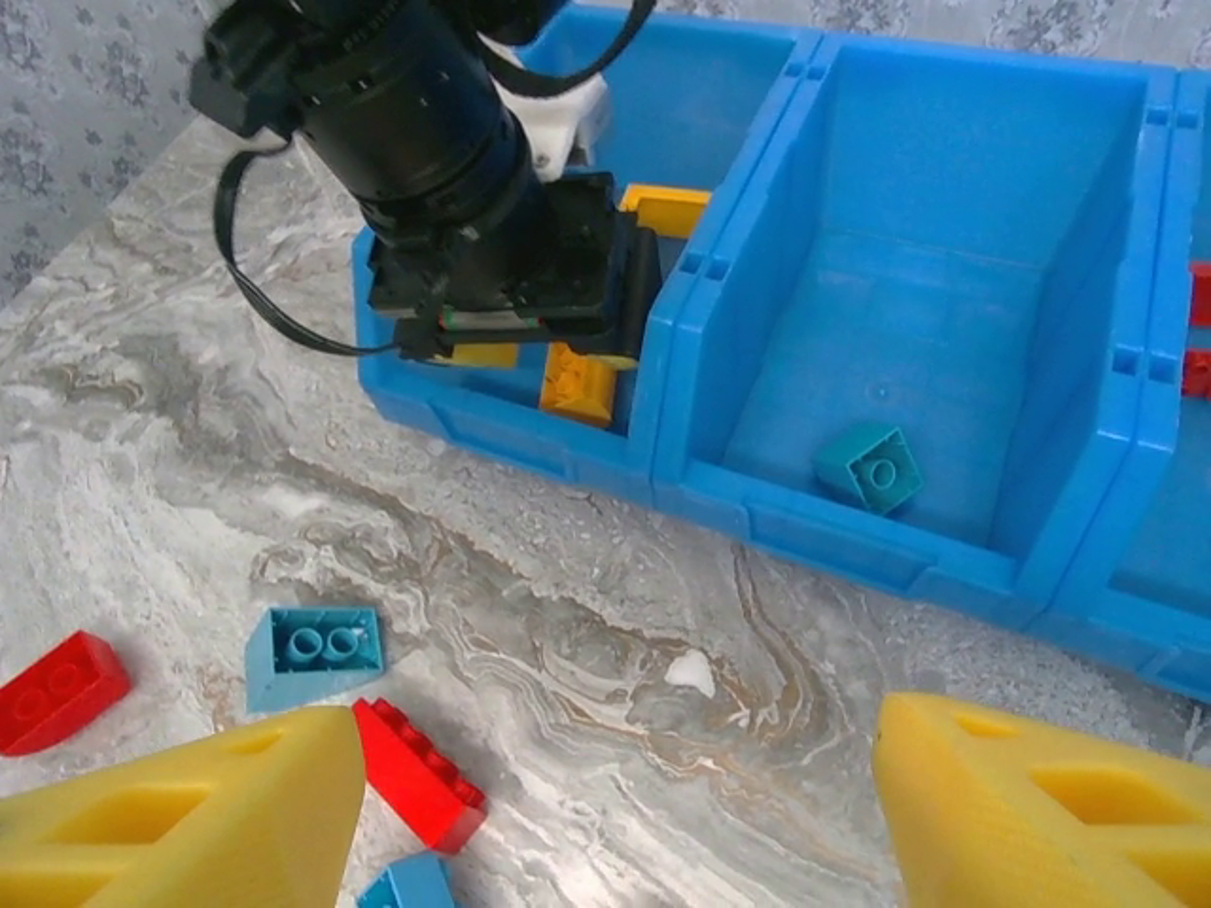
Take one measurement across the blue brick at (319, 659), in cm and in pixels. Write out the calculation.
True span ≈ 5.8 cm
Edges: (245, 661), (384, 658)
Span in the image = √((384 - 245)² + (661 - 658)²) = 139 px
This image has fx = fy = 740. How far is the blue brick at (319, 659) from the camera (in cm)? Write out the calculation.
Distance from the camera = focal length × true span / span in the image = 740 × 5.8 / 139 = 30.9 cm
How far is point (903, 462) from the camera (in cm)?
33.2
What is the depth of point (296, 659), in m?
0.31
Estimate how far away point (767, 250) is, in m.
0.33
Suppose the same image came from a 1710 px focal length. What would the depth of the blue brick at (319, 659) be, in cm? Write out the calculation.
Distance from the camera = focal length × true span / span in the image = 1710 × 5.8 / 139 = 71.4 cm
